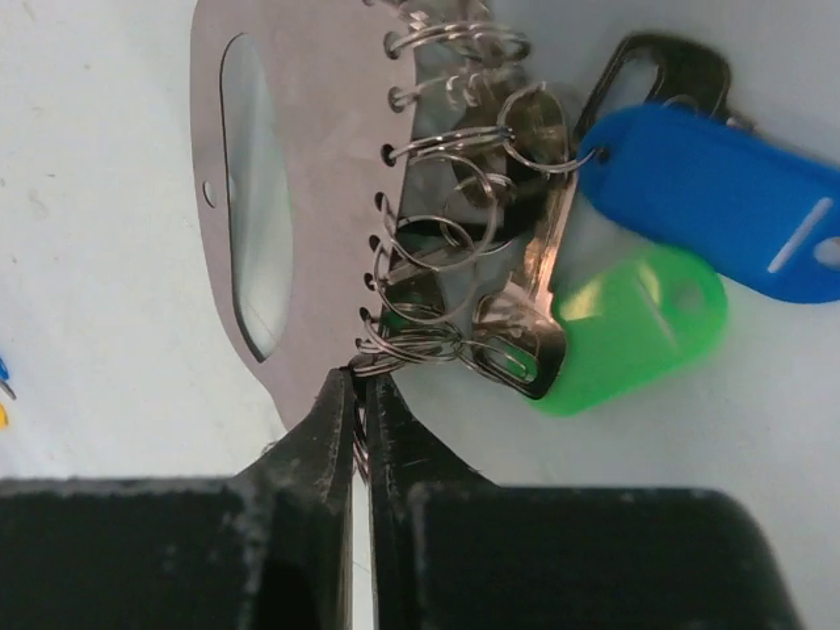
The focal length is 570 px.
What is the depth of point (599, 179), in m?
0.10
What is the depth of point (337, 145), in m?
0.12
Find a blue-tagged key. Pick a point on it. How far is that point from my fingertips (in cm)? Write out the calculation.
Where the fingertips would meet: pixel (363, 382), depth ~ 14.9 cm
Blue-tagged key: pixel (788, 222), depth ~ 8.6 cm
Forward = object depth - fingertip depth = 8.6 - 14.9 = -6.3 cm
Right of the fingertips ~ 6.6 cm
Down from the fingertips ~ -3.2 cm
Total distance = sqrt(forward**2 + right**2 + down**2) = sqrt((-6.3)**2 + 6.6**2 + (-3.2)**2) = 9.7 cm
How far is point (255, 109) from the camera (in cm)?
15.9
